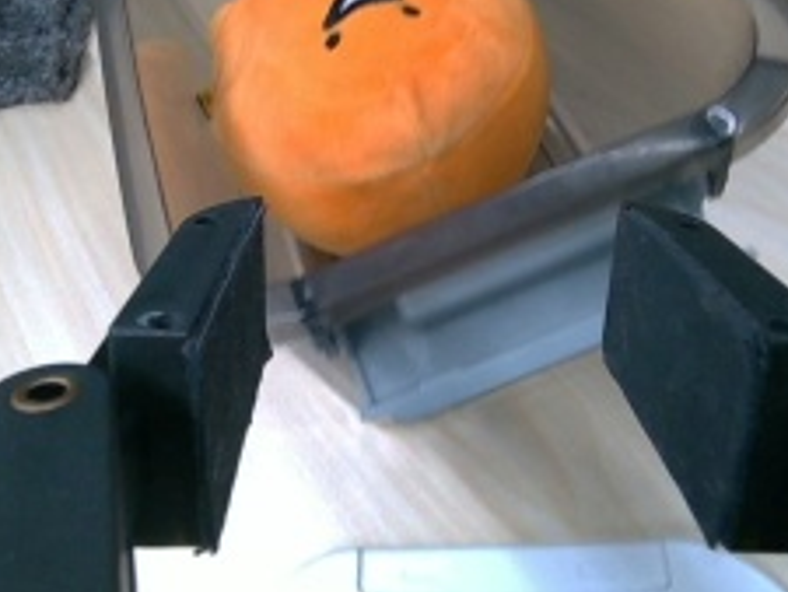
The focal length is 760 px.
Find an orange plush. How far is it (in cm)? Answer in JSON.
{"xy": [383, 68], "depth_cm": 22.3}
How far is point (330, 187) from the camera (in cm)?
23.3
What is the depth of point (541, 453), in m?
0.26
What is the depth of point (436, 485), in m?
0.26
